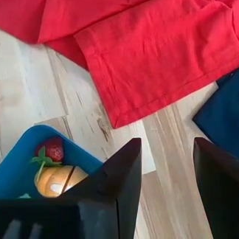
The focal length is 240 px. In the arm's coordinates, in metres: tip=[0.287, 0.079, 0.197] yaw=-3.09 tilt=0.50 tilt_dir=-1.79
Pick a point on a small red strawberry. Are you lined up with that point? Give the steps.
Small red strawberry: at (53, 150)
Going straight down, the gripper lands at: (134, 140)
Error right in the image ~ -0.093 m
Error up in the image ~ -0.011 m
Image right, in the arm's axes = (cos(yaw), sin(yaw)) = (cos(-3.09), sin(-3.09)) = (-0.999, -0.052)
Image up, in the arm's axes = (-sin(yaw), cos(yaw)) = (0.052, -0.999)
Move = error right * image right + error up * image up = -0.093 * (-0.999, -0.052) + (-0.011) * (0.052, -0.999) = (0.092, 0.016) m
Target = tip + move = (0.287, 0.079) + (0.092, 0.016) = (0.379, 0.095) m
Distance to move = sqrt(0.092**2 + 0.016**2) = 0.093 m
Lined up (within 0.02 m)? 0.093 >= 0.02, so no
